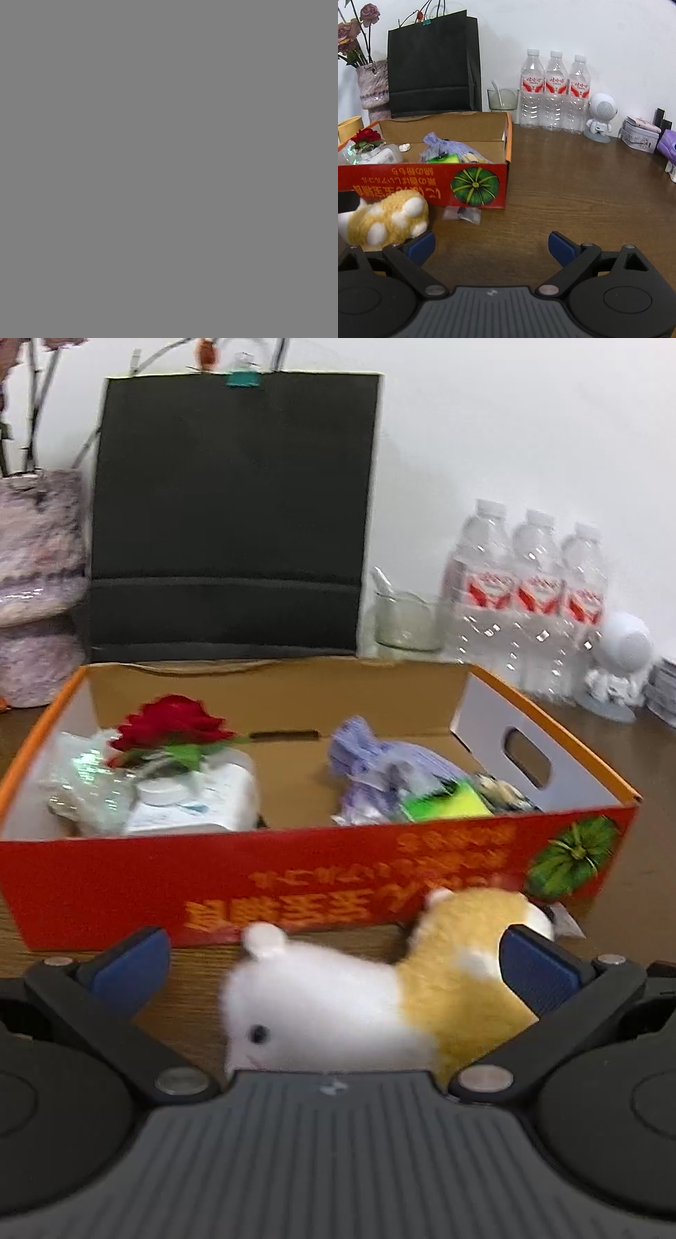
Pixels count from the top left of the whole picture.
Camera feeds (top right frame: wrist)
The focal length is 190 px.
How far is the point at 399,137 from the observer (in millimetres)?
426

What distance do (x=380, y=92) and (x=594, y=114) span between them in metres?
0.621

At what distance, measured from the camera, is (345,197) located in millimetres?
122

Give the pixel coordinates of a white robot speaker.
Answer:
(600,114)

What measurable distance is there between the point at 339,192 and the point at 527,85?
465 mm

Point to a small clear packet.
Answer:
(464, 214)

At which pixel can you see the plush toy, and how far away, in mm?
(385, 220), 158 mm

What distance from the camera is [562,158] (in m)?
0.389

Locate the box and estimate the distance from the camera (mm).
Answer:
(388, 182), 224 mm

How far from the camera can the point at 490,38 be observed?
0.459 metres

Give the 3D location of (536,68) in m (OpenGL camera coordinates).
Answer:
(0.081, 0.264, -0.454)

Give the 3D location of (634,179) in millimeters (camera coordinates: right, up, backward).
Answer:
(262, -14, -335)

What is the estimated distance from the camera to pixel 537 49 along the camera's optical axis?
18.18 inches

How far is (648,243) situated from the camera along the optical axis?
0.197m

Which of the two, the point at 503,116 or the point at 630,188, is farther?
the point at 503,116

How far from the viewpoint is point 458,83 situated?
42.5 cm

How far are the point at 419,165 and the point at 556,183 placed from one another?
8.24 inches

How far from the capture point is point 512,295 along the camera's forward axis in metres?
0.051

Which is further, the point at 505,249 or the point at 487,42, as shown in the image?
the point at 487,42

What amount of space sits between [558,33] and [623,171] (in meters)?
0.396

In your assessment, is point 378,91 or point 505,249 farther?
point 378,91
